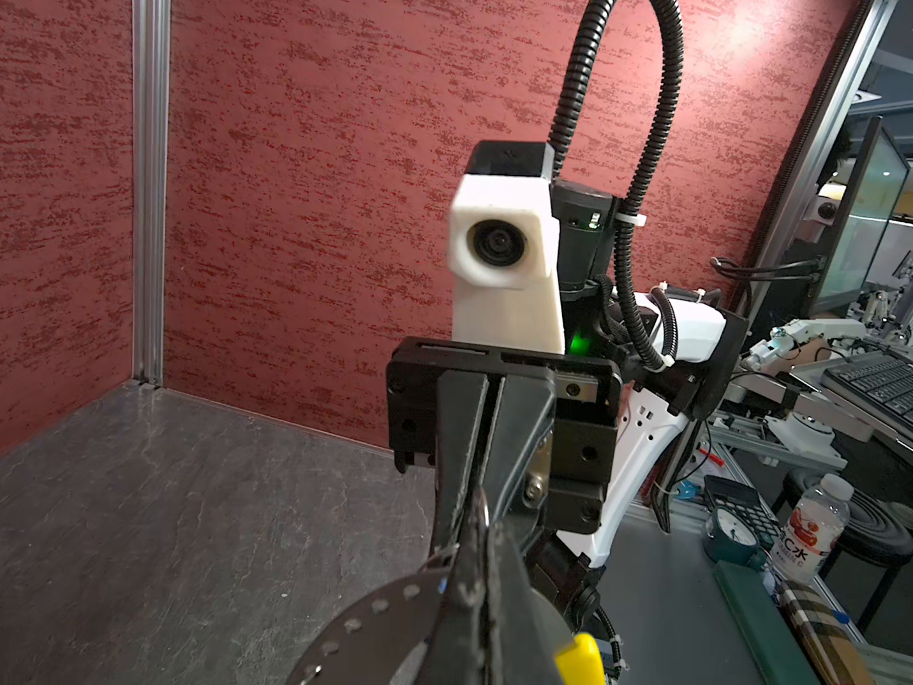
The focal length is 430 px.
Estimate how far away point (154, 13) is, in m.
0.65
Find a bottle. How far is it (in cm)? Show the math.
Pixel: (816, 523)
Opposite edges: (782, 577), (843, 479)
Apparent size = √((843 - 782)² + (577 - 479)²) = 115 px
Real size ≈ 18.2 cm
Depth = focal length × real size / apparent size = 430 × 18.2 / 115 = 68.1 cm
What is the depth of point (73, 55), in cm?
57.4
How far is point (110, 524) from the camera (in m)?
0.54
